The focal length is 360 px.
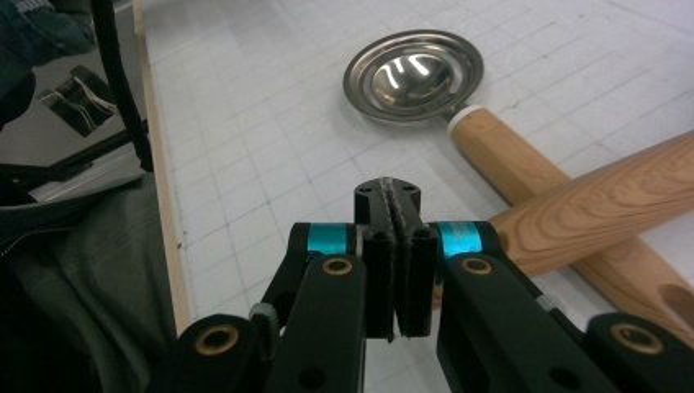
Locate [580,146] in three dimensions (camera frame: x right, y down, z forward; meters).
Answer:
(0.101, -0.021, 0.154)

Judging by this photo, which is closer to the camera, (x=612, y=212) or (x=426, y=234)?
(x=426, y=234)

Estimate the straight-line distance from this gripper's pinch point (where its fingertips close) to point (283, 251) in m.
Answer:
0.065

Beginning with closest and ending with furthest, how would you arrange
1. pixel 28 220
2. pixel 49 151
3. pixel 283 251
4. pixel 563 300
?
1. pixel 563 300
2. pixel 283 251
3. pixel 28 220
4. pixel 49 151

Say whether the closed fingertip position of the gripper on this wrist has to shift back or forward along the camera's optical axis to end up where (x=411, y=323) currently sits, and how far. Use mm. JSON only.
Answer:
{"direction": "back", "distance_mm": 36}

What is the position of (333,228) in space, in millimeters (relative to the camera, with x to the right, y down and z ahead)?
(-3, 8, 83)

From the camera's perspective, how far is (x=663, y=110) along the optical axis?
0.504 feet

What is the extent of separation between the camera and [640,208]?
10.0 centimetres

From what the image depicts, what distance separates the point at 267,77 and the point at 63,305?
0.235m

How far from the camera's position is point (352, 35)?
0.246 m

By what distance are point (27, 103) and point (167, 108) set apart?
183 millimetres

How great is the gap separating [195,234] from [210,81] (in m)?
0.132

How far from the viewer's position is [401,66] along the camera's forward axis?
0.658 feet

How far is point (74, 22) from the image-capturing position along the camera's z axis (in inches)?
12.05

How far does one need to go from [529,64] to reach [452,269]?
167 millimetres

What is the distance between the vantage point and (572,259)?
10.2 cm

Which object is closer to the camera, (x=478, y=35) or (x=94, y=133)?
(x=478, y=35)

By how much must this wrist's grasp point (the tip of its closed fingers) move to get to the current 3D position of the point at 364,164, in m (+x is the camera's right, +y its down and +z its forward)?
(0.000, -0.022, 0.066)

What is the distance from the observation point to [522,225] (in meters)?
0.103

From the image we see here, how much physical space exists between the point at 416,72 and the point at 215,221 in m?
0.133

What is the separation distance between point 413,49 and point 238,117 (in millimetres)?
115

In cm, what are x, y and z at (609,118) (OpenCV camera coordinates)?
(11.7, -3.4, 15.8)

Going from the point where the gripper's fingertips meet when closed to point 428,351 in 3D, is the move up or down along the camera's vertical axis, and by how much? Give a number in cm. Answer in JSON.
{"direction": "down", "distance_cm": 4.8}

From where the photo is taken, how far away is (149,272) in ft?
0.940

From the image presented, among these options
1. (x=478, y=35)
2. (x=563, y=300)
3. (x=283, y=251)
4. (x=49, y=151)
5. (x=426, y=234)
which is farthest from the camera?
(x=49, y=151)

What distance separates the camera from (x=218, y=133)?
222mm

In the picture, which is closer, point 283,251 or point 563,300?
point 563,300
